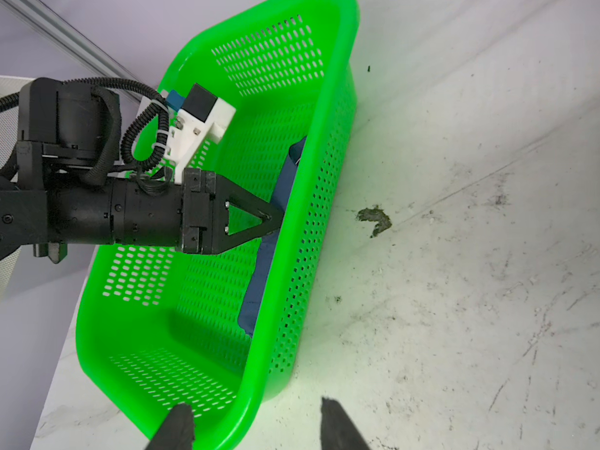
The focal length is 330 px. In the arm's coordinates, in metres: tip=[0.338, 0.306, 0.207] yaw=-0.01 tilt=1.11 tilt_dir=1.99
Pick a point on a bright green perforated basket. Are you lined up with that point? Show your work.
Bright green perforated basket: at (167, 350)
Going straight down, the gripper lands at: (424, 414)
Offset right in the picture ≈ -0.257 m
Offset up in the picture ≈ 0.063 m
Picture right, in the arm's axes = (cos(yaw), sin(yaw)) = (cos(-0.01), sin(-0.01)) = (1.000, -0.010)
Picture up, in the arm's axes = (-sin(yaw), cos(yaw)) = (0.010, 1.000)
Move = offset right * picture right + offset up * picture up = -0.257 * (1.000, -0.010) + 0.063 * (0.010, 1.000) = (-0.256, 0.066) m
Goal = tip + move = (0.338, 0.306) + (-0.256, 0.066) = (0.082, 0.372) m
Distance to move = sqrt((-0.256)^2 + 0.066^2) = 0.264 m
Lined up (within 0.02 m)? 0.264 >= 0.02, so no
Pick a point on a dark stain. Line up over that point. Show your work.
Dark stain: at (372, 213)
Going straight down, the gripper lands at: (424, 414)
Offset right in the picture ≈ -0.006 m
Offset up in the picture ≈ 0.148 m
Picture right, in the arm's axes = (cos(yaw), sin(yaw)) = (cos(-0.01), sin(-0.01)) = (1.000, -0.010)
Picture up, in the arm's axes = (-sin(yaw), cos(yaw)) = (0.010, 1.000)
Move = offset right * picture right + offset up * picture up = -0.006 * (1.000, -0.010) + 0.148 * (0.010, 1.000) = (-0.005, 0.148) m
Goal = tip + move = (0.338, 0.306) + (-0.005, 0.148) = (0.333, 0.454) m
Distance to move = sqrt((-0.005)^2 + 0.148^2) = 0.148 m
Already lined up (within 0.02 m)? 0.148 >= 0.02, so no
